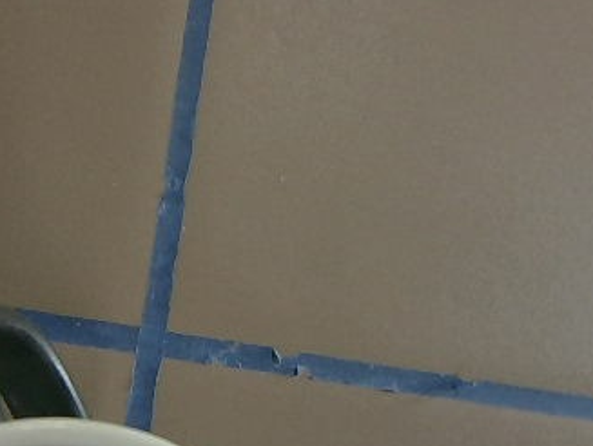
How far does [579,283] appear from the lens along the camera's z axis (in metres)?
0.39

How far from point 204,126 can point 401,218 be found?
0.09 meters

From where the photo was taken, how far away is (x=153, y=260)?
31.9 cm

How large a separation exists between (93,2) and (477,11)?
0.582 ft

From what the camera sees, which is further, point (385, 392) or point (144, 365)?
point (385, 392)

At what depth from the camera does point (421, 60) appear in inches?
14.89

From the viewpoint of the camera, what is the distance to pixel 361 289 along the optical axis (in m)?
0.35

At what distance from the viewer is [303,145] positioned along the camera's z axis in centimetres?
35.0

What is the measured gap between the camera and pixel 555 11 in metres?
0.41

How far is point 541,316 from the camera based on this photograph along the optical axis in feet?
1.23

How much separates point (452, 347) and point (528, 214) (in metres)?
0.07

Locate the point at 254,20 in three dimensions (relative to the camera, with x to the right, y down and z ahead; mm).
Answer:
(-18, -85, 353)

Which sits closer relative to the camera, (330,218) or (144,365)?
(144,365)

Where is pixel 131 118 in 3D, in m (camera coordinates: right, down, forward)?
(-0.064, -0.041, 0.326)

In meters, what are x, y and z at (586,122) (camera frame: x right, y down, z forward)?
(0.138, -0.048, 0.404)

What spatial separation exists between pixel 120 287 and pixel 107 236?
0.77 inches

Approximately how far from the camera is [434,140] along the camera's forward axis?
0.37 metres

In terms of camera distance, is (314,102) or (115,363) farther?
(314,102)

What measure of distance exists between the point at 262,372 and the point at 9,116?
13.6 centimetres

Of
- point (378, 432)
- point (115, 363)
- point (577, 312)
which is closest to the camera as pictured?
point (115, 363)

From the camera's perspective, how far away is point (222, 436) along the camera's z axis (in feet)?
1.04

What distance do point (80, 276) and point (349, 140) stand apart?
126 mm

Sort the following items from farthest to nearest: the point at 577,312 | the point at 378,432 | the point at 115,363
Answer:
the point at 577,312 → the point at 378,432 → the point at 115,363
